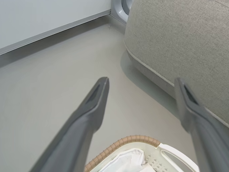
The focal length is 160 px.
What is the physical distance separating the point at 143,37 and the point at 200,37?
14.1 cm

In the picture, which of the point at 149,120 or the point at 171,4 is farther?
the point at 149,120

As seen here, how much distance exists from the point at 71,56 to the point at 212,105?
47.6 centimetres

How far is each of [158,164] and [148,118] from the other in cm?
17.0

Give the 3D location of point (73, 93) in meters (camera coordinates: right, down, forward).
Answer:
(-0.120, 0.020, 0.510)

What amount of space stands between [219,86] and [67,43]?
1.759 ft

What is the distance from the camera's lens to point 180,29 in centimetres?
31.5

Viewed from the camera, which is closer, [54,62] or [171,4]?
[171,4]

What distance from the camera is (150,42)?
387 mm

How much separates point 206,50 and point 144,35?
0.151m

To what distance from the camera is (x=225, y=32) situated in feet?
0.866

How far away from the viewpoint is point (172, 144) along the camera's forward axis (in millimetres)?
440

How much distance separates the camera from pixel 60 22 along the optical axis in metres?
0.565

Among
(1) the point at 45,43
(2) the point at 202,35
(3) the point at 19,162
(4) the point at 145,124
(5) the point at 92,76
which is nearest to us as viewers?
(2) the point at 202,35

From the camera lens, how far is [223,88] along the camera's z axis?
0.310 metres

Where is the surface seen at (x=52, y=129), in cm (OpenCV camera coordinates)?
(-15.5, 10.9, 44.2)

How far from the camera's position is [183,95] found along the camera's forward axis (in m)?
0.089

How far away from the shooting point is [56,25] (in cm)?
56.0

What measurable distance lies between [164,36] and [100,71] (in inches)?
11.00

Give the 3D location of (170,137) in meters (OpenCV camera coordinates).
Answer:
(0.158, 0.145, 0.451)

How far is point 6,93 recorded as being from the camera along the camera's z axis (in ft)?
1.616

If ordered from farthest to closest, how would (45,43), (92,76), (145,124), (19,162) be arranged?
(45,43)
(92,76)
(145,124)
(19,162)
